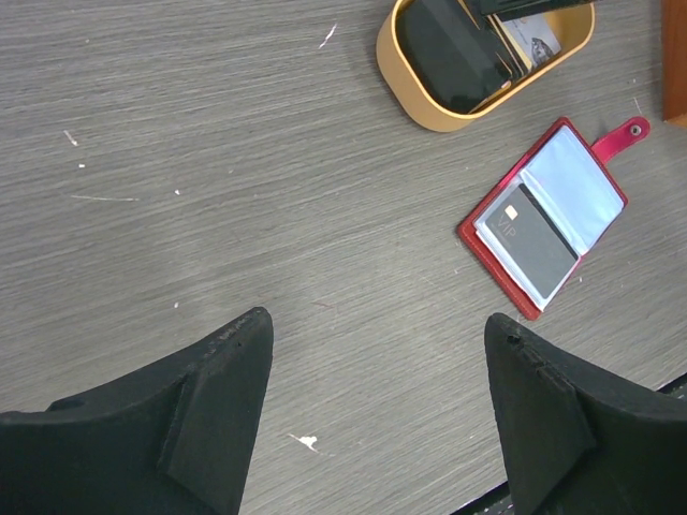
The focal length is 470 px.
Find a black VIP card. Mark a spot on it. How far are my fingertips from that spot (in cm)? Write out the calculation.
Where the fingertips would meet: at (376, 316), depth ~ 14.9 cm
Black VIP card: at (519, 222), depth ~ 38.0 cm
Ahead = object depth - fingertip depth = 38.0 - 14.9 = 23.1 cm
Right of the fingertips ~ 11.3 cm
Down from the fingertips ~ -4.9 cm
Total distance = sqrt(ahead**2 + right**2 + down**2) = sqrt(23.1**2 + 11.3**2 + (-4.9)**2) = 26.2 cm
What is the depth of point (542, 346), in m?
0.10
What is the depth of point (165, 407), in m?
0.08
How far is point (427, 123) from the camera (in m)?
0.35
